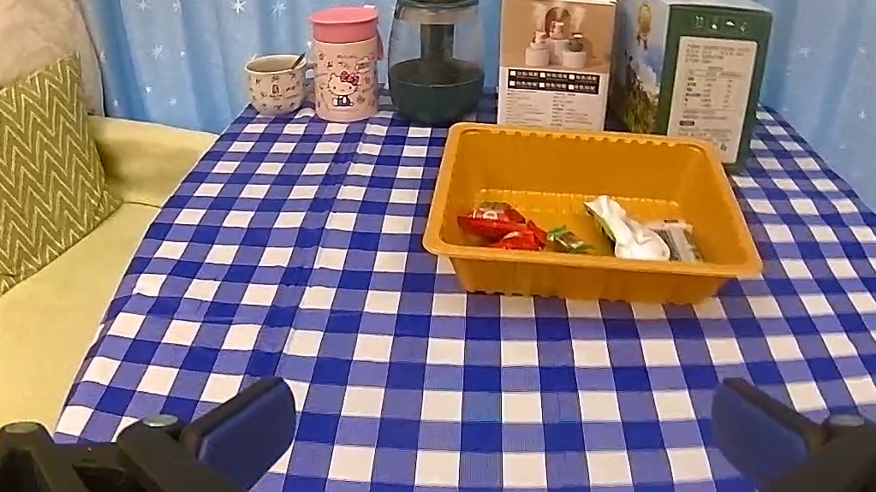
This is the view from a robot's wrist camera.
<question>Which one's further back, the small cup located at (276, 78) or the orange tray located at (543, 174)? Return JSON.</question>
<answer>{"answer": "small cup"}</answer>
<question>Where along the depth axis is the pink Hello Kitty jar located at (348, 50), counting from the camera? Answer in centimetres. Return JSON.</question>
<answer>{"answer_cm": 77.9}</answer>
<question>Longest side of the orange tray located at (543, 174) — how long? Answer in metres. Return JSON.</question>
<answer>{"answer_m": 0.274}</answer>
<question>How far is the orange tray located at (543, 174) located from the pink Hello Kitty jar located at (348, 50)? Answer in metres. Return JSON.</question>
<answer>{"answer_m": 0.317}</answer>
